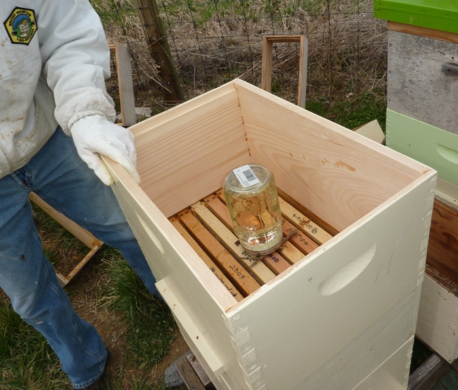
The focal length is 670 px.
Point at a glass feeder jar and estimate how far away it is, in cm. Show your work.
Location: (254, 208)
Edges: (244, 165), (265, 254)
Size in pixels = √((265 − 244)² + (254 − 165)²) = 91 px
True size ≈ 17.3 cm
Distance = focal length × true size ÷ size in pixels = 670 × 17.3 ÷ 91 = 127.4 cm
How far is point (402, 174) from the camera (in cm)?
105.6
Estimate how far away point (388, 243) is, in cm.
103.3
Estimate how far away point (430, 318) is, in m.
1.364
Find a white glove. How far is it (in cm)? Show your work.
Location: (105, 144)
Edges: (76, 121), (139, 176)
Size in pixels = √((139 − 76)² + (176 − 121)²) = 84 px
True size ≈ 15.6 cm
Distance = focal length × true size ÷ size in pixels = 670 × 15.6 ÷ 84 = 124.4 cm
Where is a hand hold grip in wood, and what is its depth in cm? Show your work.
Location: (347, 272)
Edges: (321, 294), (376, 249)
Size in pixels = √((376 − 321)² + (294 − 249)²) = 71 px
True size ≈ 10.8 cm
Distance = focal length × true size ÷ size in pixels = 670 × 10.8 ÷ 71 = 101.9 cm
